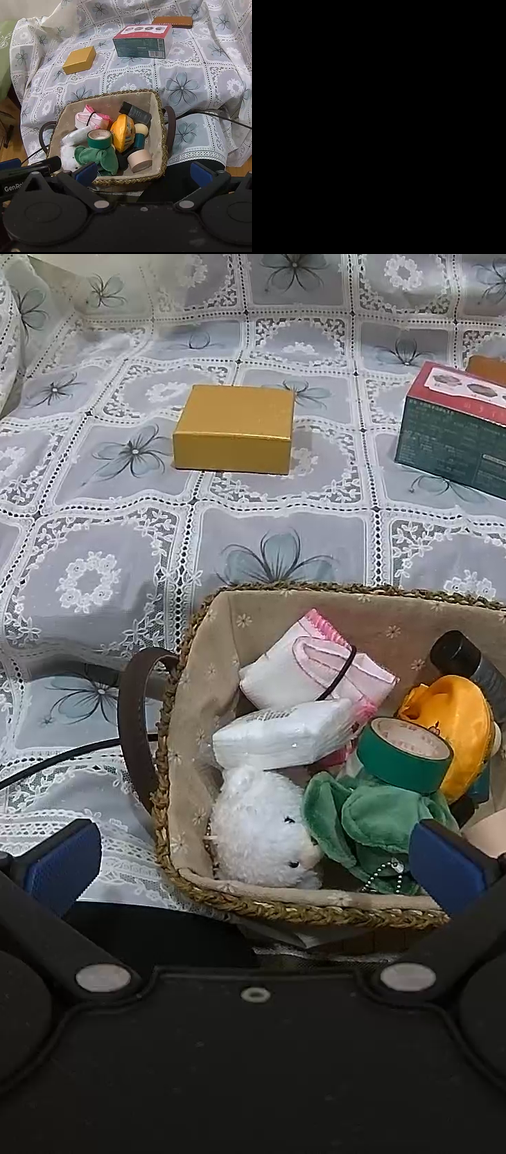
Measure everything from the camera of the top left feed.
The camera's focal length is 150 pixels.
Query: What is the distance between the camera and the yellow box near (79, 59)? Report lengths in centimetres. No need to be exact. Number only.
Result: 36
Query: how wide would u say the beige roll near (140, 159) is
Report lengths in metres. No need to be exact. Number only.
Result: 0.05
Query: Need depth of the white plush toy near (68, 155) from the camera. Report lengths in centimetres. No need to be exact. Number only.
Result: 26
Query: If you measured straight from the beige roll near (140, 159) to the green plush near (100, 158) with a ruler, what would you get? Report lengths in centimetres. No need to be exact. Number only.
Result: 8
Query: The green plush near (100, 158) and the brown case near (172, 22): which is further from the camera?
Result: brown case
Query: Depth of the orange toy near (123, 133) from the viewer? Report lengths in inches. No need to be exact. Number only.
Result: 11
